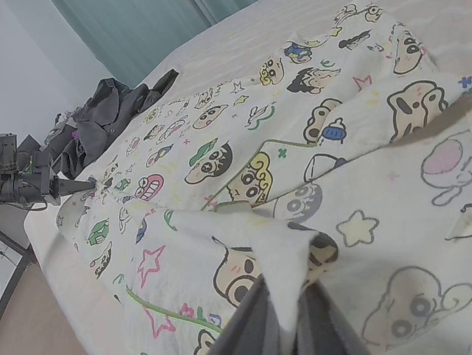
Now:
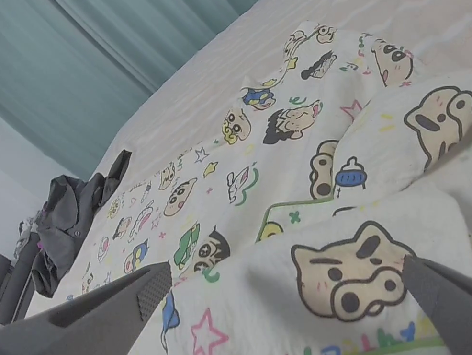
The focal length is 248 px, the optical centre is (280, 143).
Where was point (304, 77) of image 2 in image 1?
[341, 46]
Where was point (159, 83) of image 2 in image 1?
[220, 17]
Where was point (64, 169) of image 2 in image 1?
[111, 74]
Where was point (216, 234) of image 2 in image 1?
[226, 146]
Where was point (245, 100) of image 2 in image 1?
[286, 52]
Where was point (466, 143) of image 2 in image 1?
[432, 132]
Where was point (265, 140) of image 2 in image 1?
[289, 88]
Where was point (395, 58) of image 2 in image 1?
[409, 50]
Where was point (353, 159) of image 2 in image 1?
[340, 119]
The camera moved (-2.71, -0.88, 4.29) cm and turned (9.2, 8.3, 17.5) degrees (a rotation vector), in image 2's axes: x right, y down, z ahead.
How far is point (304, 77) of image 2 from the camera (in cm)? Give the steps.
Same point in image 1: (341, 46)
Lens distortion: too large to triangulate
Estimated depth ≈ 26.5 cm
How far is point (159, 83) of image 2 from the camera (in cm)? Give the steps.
Same point in image 1: (220, 17)
Lens distortion: too large to triangulate
Estimated depth ≈ 164.9 cm
